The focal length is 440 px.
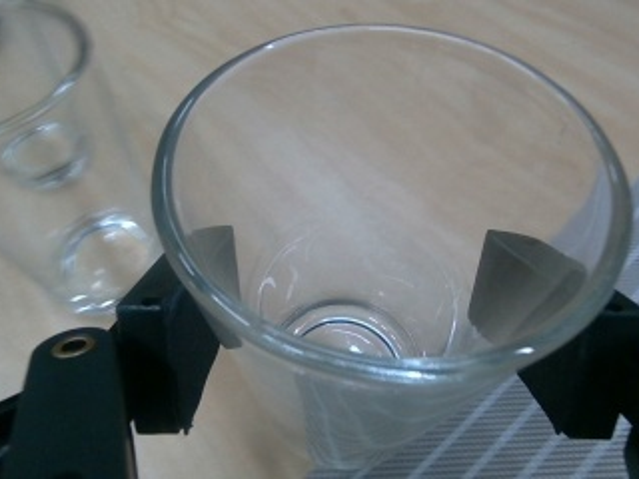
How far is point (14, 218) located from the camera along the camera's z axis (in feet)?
0.696

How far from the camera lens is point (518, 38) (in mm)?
321

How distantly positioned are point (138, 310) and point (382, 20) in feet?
1.068

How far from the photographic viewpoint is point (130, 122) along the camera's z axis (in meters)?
0.260

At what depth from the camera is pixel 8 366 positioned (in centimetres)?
17.9

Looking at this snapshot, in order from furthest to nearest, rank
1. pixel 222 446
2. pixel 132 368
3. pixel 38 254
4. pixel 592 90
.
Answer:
pixel 592 90 > pixel 38 254 > pixel 222 446 > pixel 132 368

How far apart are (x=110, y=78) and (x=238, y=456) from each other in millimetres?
249

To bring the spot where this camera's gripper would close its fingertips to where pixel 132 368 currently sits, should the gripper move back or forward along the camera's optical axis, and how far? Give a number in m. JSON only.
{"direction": "back", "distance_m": 0.041}

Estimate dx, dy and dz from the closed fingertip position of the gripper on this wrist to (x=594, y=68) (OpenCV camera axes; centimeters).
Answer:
(18.5, -12.6, 19.2)

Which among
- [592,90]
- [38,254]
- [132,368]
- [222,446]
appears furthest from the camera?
[592,90]

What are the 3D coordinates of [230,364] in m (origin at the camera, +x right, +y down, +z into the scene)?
(-0.037, 0.052, 0.182)

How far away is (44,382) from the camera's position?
60 millimetres

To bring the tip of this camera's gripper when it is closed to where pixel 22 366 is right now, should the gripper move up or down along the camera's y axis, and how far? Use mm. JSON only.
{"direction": "down", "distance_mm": 47}

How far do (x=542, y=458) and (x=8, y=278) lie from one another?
244 millimetres

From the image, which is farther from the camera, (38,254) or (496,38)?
(496,38)

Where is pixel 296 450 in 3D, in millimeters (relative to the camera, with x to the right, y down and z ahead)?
(-9, 80, 165)

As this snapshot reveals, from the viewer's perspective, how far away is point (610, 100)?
285 millimetres

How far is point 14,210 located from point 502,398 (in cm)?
24.3

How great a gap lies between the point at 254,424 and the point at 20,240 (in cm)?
14.5

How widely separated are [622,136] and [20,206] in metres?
0.342

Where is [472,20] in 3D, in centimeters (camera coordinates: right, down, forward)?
(11.7, -16.8, 33.3)

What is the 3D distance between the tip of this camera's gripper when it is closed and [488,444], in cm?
10.9

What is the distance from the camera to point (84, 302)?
0.636 ft

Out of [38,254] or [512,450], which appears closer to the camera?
[512,450]

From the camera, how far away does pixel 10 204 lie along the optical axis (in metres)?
0.215

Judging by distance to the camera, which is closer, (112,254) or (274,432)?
(274,432)

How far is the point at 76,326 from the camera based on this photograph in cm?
18.9
